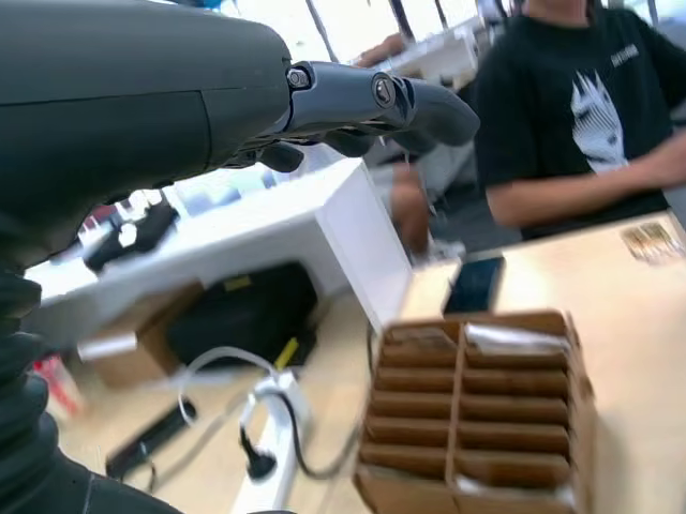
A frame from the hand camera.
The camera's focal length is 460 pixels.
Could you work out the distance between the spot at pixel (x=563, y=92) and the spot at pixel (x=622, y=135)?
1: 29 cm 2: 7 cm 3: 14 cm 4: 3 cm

3: 14 cm

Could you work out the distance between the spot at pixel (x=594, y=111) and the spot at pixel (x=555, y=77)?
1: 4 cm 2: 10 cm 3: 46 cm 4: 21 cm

2: 10 cm

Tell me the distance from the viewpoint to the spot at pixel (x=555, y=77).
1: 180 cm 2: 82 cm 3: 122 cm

2: 82 cm

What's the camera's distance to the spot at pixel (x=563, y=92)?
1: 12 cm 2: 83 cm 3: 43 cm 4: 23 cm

2: 83 cm

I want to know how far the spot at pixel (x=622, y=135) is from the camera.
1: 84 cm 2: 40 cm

1: 84 cm

